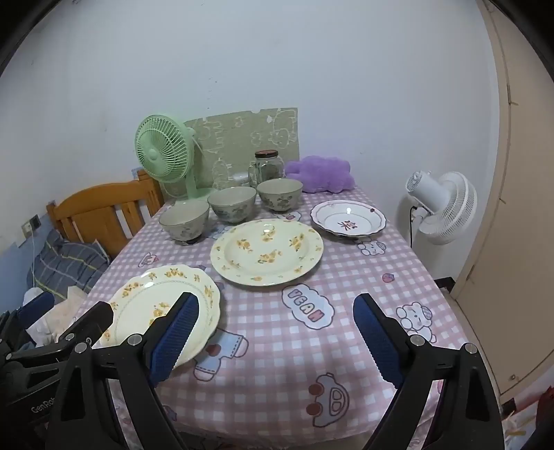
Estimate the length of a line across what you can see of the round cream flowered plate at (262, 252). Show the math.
Physical size ≈ 20.3 cm
Endpoints: (210, 252), (322, 252)
Size in pixels = 322 - 210 = 112 px
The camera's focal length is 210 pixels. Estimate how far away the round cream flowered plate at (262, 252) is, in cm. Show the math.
Distance from the camera = focal length · physical size / size in pixels = 210 · 20.3 / 112 = 38.1 cm
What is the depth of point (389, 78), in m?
0.527
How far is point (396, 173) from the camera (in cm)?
72.8
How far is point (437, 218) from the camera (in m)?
0.585
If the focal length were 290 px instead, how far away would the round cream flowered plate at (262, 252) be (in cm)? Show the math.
Distance from the camera = focal length · physical size / size in pixels = 290 · 20.3 / 112 = 52.6 cm
